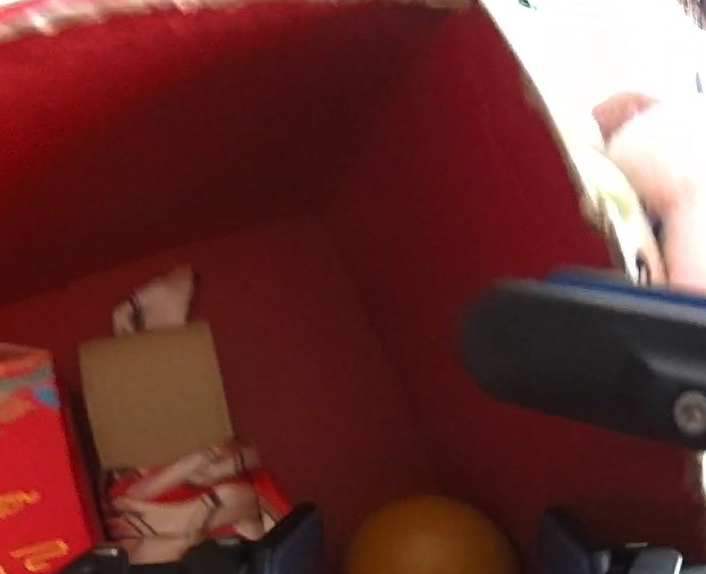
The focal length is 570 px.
| measured depth of pixel (x=185, y=65) | 0.118 meters |
| spatial distance pixel (x=43, y=94) to pixel (x=185, y=200) | 0.078 meters |
| camera-to-pixel (x=185, y=200) distance | 0.180 meters |
